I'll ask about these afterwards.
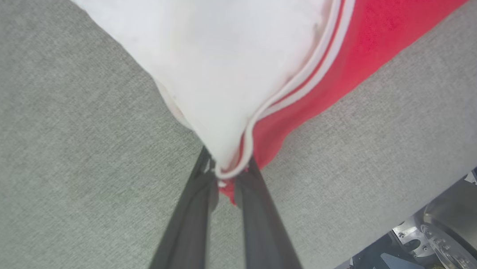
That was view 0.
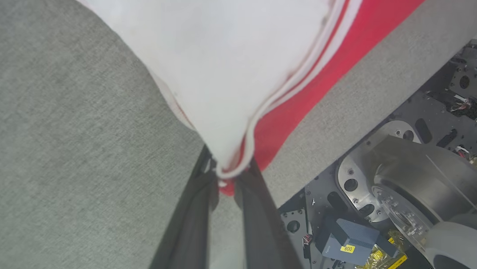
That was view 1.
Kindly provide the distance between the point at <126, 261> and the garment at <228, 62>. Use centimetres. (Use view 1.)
It's about 15.8 centimeters.
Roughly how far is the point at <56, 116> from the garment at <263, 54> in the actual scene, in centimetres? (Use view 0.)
Approximately 13.3 centimeters.
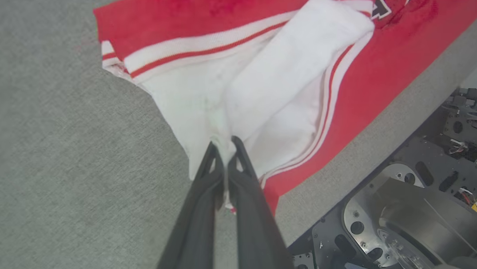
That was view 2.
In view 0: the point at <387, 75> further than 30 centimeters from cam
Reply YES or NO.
NO
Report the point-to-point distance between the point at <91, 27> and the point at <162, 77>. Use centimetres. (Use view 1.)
Around 4.5 centimeters, point to point.
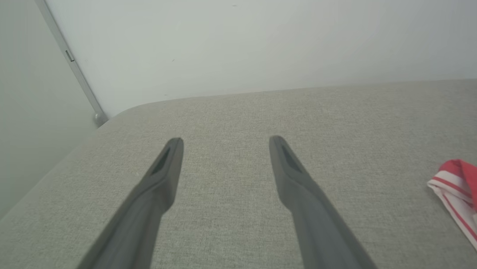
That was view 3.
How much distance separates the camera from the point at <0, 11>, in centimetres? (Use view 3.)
Looks like 48.8 centimeters.
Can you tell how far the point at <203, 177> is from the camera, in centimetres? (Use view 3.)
26.5 centimeters.
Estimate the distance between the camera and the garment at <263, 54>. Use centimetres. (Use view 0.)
Estimated at 12.5 centimeters.
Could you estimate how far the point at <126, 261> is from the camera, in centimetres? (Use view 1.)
Estimated at 15.9 centimeters.
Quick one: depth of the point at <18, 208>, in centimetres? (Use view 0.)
That's 14.7 centimeters.
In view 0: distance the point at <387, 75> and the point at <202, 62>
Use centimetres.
Estimated: 11.4 centimeters.
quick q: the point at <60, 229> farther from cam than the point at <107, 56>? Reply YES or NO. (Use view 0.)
YES
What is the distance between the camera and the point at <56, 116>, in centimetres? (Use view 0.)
It's 13.1 centimeters away.
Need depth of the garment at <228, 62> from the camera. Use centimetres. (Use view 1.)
Roughly 12.1 centimeters.
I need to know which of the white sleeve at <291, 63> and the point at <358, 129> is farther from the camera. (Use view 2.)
The point at <358, 129> is the farther one.
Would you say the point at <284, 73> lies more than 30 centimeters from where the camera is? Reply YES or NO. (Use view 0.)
NO
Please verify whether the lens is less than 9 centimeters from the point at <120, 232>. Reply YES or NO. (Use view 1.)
NO
